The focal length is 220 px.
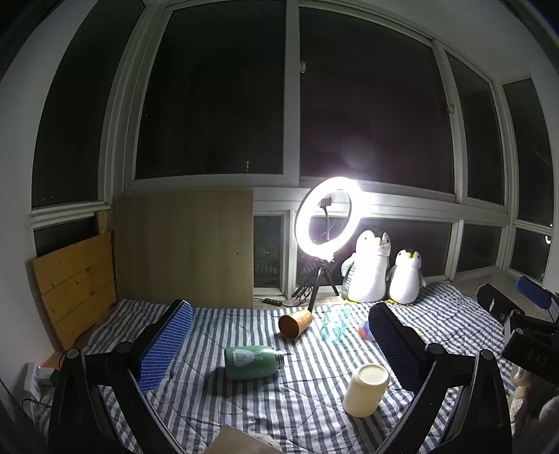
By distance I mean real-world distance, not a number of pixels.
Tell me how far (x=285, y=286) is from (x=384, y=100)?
0.933 metres

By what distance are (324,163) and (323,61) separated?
491 millimetres

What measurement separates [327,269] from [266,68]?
0.861 meters

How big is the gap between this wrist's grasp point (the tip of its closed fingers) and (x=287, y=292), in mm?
723

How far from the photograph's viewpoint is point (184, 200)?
0.690 metres

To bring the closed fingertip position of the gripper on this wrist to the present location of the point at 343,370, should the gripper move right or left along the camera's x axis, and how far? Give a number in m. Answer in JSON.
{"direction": "right", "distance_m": 0.151}

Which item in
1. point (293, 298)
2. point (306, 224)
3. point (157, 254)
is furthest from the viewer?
point (293, 298)

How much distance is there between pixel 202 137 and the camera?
703 mm

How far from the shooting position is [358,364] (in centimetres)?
44.0

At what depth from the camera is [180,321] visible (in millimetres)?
98

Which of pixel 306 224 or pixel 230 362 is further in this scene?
pixel 306 224

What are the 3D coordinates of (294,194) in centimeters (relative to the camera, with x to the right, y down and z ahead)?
(5.2, -15.3, 73.7)

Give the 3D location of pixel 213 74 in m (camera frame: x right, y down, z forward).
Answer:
(-0.264, -0.659, 0.651)

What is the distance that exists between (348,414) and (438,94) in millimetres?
1438

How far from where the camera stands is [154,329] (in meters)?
0.080

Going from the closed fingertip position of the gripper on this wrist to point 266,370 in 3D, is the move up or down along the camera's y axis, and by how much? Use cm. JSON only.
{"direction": "down", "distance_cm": 24.1}

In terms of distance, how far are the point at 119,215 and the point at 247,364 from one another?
0.715 meters

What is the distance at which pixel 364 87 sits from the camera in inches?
28.62

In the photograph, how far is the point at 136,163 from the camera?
2.274 ft

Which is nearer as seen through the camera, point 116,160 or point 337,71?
point 116,160

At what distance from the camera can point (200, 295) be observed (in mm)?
694

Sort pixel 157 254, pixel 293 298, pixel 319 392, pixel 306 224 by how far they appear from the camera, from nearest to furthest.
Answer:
pixel 319 392 → pixel 306 224 → pixel 157 254 → pixel 293 298

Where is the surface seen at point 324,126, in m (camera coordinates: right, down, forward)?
(0.175, -0.440, 0.753)

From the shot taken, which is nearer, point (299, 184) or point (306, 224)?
point (306, 224)

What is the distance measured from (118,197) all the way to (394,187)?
1.134 metres

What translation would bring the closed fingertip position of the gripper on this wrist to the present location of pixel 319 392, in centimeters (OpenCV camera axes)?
(8.4, 28.8, 23.2)

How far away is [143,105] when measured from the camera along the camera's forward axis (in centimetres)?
64.3
